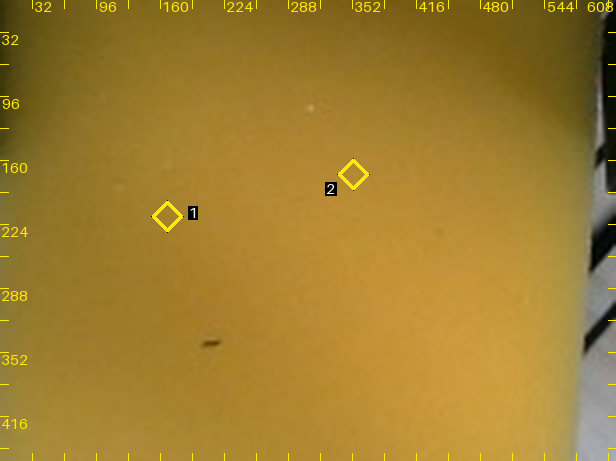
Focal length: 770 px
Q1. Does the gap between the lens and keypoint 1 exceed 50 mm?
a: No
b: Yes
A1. b

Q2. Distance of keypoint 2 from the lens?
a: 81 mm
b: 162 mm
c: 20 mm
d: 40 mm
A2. a

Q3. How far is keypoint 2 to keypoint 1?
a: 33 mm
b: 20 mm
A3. b

